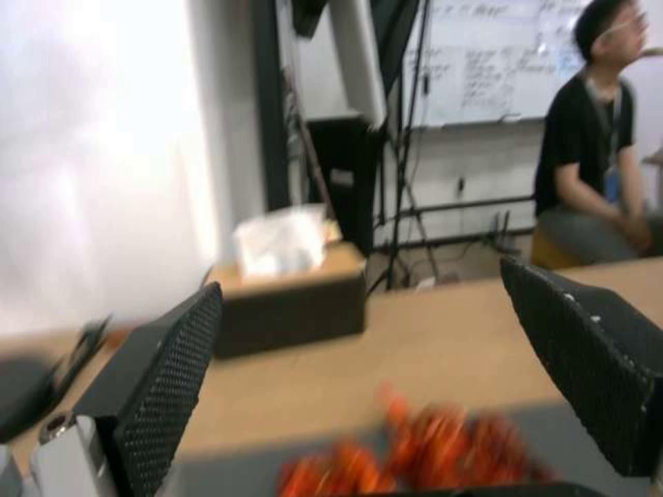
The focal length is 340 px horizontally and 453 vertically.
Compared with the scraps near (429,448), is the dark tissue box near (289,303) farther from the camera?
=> yes
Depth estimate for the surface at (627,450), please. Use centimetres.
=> 7.1 cm
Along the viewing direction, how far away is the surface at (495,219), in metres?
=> 2.753 m
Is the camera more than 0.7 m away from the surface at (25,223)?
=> no
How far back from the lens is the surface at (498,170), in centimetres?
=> 264.9 cm
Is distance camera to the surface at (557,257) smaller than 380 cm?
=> yes
